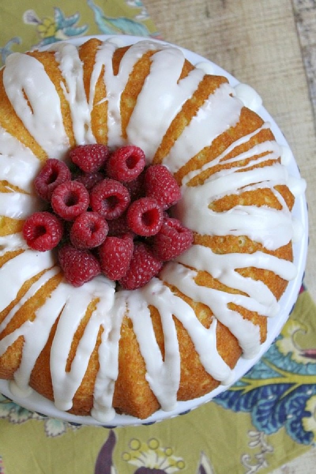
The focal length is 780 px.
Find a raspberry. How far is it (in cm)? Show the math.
Location: (140, 267)
Opposite edges: (129, 289), (150, 249)
Apparent size = √((150 − 129)² + (289 − 249)²) = 45 px
Real size ≈ 2.6 cm
Depth = focal length × real size / apparent size = 780 × 2.6 / 45 = 45.1 cm
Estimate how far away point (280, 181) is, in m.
0.467
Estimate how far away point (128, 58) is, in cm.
45.8
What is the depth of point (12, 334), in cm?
43.8
